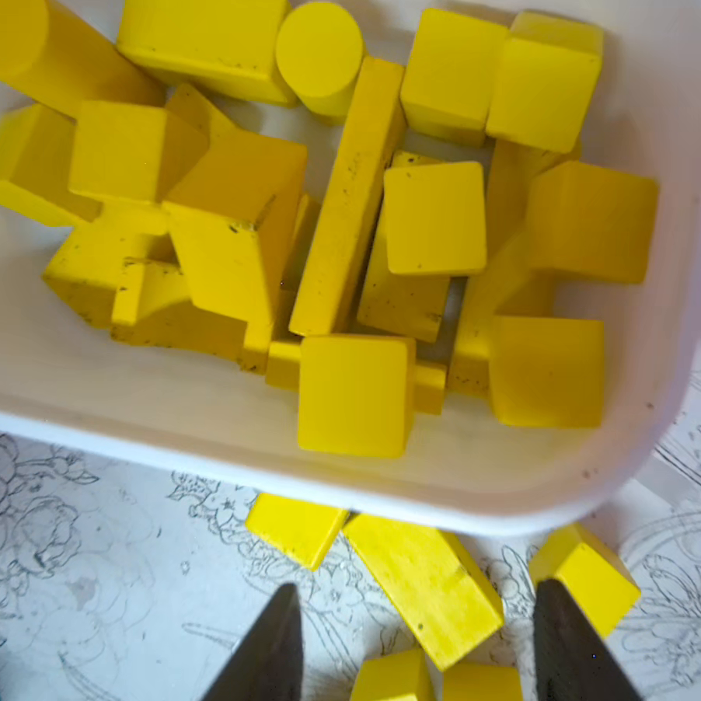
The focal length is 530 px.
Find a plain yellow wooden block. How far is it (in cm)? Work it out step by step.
Pixel: (442, 594)
Edges: (390, 601), (463, 547)
Apparent size = sqrt((463 - 390)^2 + (601 - 547)^2) = 91 px
Physical size: about 3.2 cm
Distance from the camera = focal length * physical size / apparent size = 530 * 3.2 / 91 = 18.6 cm
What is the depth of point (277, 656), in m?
0.078
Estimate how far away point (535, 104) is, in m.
0.165
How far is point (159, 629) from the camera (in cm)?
21.5
